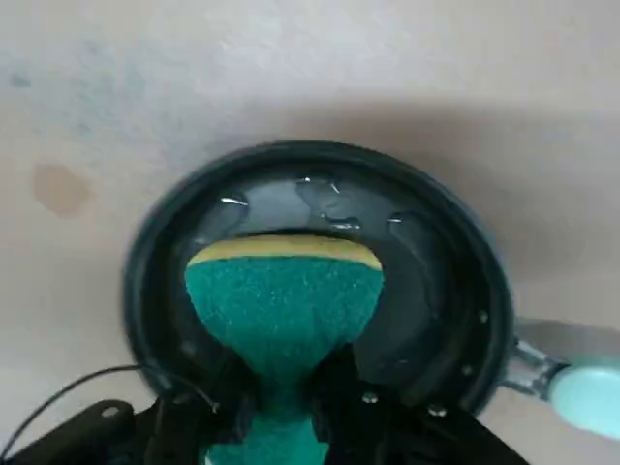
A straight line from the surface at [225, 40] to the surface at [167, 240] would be 8.6 cm long.
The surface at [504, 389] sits 18.5 cm from the camera.
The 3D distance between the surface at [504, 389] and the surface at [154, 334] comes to 17.4 cm.
